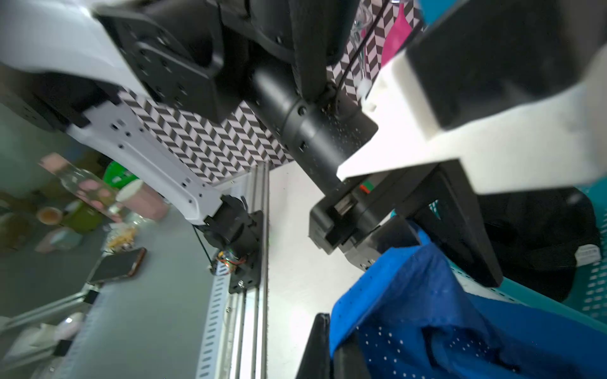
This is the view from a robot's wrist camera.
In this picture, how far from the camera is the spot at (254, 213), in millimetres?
560 millimetres.

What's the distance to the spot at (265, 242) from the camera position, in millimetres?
506 millimetres.

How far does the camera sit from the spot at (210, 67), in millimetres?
132 millimetres.

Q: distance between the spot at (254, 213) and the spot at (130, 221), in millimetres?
509 millimetres.

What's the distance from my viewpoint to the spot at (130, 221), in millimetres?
729 millimetres.

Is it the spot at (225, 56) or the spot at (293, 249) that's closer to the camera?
The spot at (225, 56).

